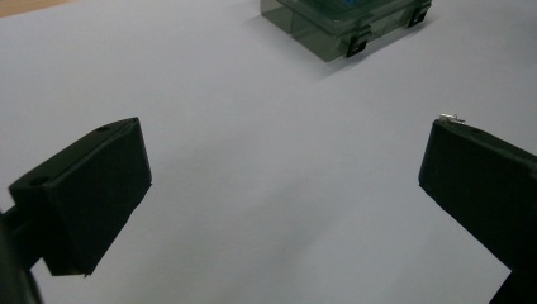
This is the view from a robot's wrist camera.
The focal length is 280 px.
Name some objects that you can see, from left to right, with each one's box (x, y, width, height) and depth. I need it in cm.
transparent green plastic box: [261, 0, 171, 61], 26.8 cm
small metal clip: [439, 114, 27, 10], 25.6 cm

